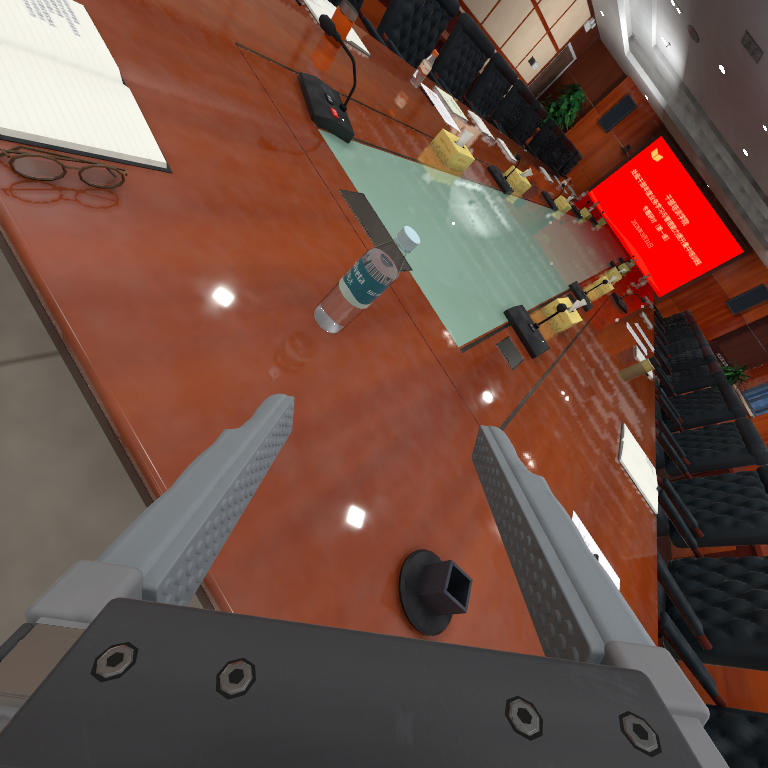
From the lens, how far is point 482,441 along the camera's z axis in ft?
0.514

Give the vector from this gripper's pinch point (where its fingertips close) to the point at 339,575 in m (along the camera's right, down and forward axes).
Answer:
(-0.056, 0.221, 0.305)

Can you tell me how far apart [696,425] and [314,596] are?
4112mm

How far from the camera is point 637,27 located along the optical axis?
7.519 m

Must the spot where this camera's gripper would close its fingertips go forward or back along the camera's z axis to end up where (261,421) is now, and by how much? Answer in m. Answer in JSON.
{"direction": "back", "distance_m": 0.032}

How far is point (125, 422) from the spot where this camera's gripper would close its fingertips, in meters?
0.355

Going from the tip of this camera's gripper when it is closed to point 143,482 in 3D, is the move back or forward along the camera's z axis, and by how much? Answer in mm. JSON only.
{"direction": "forward", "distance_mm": 231}

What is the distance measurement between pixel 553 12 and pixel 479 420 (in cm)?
1036.1

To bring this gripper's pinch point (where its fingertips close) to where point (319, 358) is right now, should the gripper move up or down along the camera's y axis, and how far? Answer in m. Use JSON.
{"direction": "up", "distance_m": 0.061}

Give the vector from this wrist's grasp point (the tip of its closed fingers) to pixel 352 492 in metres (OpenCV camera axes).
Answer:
(-0.046, 0.137, 0.376)

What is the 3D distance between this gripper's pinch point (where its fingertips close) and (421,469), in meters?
0.516

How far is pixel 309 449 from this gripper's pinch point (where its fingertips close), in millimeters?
383

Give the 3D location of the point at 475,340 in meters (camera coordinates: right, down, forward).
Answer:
(0.255, -0.121, 1.052)

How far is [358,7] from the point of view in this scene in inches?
94.72

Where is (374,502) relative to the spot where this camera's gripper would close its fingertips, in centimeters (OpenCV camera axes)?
(-1.5, 15.7, 39.4)

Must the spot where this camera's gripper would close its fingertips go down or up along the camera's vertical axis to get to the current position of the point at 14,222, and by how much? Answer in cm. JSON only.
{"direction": "up", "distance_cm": 19.6}

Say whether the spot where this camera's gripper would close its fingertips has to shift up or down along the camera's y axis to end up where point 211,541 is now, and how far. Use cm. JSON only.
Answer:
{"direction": "down", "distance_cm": 1.9}

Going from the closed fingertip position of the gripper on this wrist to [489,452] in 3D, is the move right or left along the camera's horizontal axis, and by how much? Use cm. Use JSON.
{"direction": "right", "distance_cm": 4.1}

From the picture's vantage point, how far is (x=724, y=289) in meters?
9.084

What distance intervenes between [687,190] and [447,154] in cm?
1051.7
